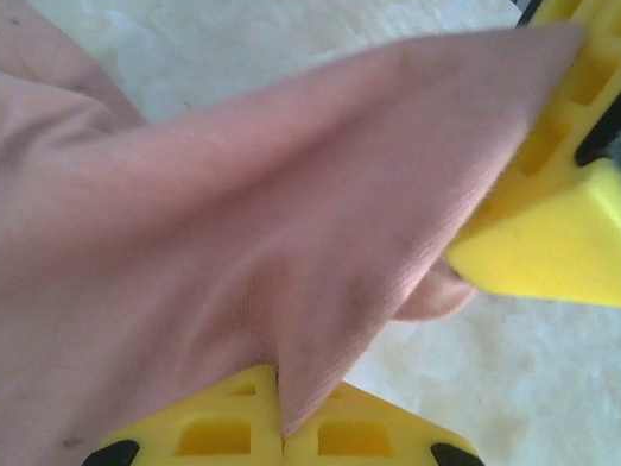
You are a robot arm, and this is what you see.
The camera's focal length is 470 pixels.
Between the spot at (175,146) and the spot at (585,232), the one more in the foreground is the spot at (585,232).
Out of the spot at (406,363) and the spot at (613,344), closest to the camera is the spot at (406,363).
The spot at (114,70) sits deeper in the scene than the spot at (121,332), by 47 millimetres.
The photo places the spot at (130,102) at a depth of 175 millimetres.
